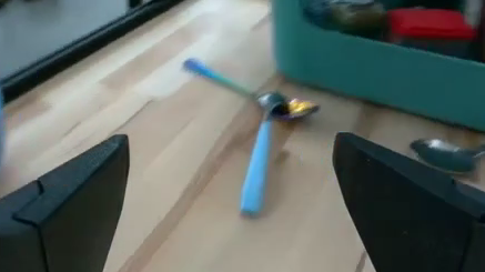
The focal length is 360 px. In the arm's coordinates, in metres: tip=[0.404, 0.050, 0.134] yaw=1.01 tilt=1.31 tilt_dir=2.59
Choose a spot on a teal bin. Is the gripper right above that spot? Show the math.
Teal bin: at (418, 38)
Spot straight below the gripper: below the image
Error right in the image: about 0.182 m
Error up in the image: about 0.209 m
Image right, in the arm's axes = (cos(yaw), sin(yaw)) = (cos(1.01), sin(1.01)) = (0.532, 0.847)
Image up, in the arm's axes = (-sin(yaw), cos(yaw)) = (-0.847, 0.532)
Move = error right * image right + error up * image up = 0.182 * (0.532, 0.847) + 0.209 * (-0.847, 0.532) = (-0.080, 0.265) m
New position = tip + move = (0.404, 0.050) + (-0.080, 0.265) = (0.324, 0.315) m
Length of the move = sqrt((-0.080)^2 + 0.265^2) = 0.277 m
Lined up (within 0.02 m)? 0.277 >= 0.02, so no
